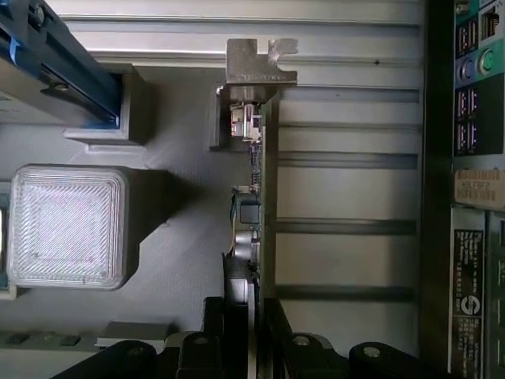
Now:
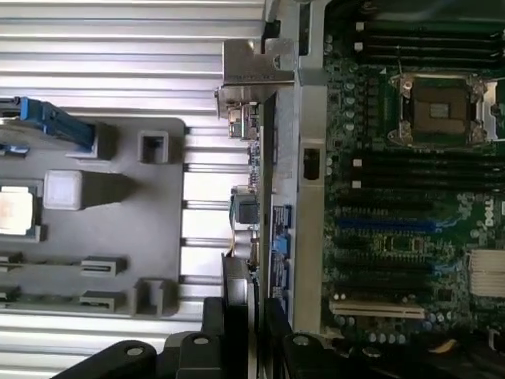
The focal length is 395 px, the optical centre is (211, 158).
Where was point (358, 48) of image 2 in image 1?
out of view
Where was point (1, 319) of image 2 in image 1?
out of view
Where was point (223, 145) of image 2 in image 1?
[349, 120]
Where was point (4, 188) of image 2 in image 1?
out of view
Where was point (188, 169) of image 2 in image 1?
[287, 163]
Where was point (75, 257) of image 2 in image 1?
[86, 323]
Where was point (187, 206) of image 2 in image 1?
[286, 229]
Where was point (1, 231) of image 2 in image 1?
out of view
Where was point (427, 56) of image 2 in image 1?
out of view
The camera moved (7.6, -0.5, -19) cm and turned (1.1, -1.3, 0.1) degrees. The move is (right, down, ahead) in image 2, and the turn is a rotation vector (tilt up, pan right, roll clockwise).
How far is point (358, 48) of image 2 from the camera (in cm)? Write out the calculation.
Same point in image 1: out of view, so can't triangulate
Depth ≈ 38.5 cm
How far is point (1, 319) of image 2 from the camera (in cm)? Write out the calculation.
Same point in image 1: out of view, so can't triangulate
Depth ≈ 42.2 cm
